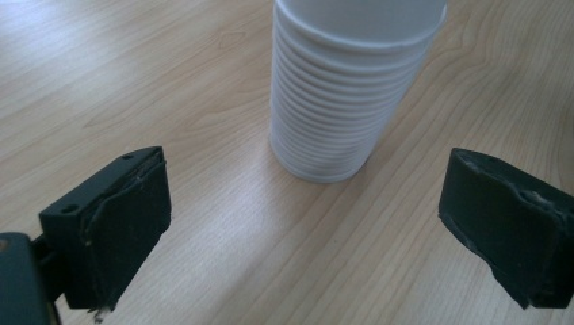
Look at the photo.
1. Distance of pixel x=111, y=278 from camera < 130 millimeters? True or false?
True.
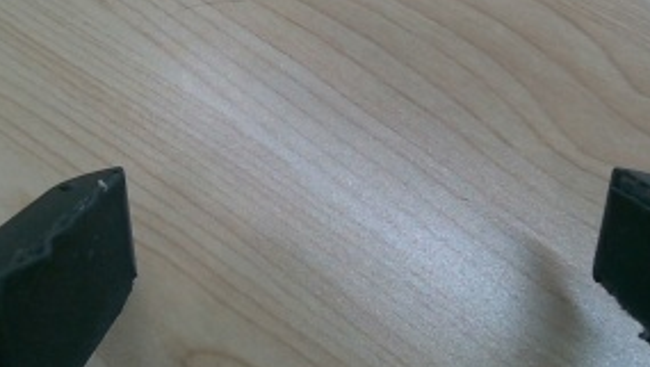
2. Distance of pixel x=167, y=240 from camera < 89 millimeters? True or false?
False.
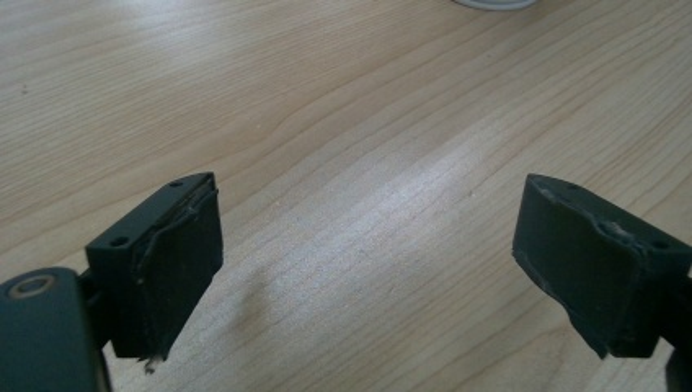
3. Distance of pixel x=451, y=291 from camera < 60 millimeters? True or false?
False.
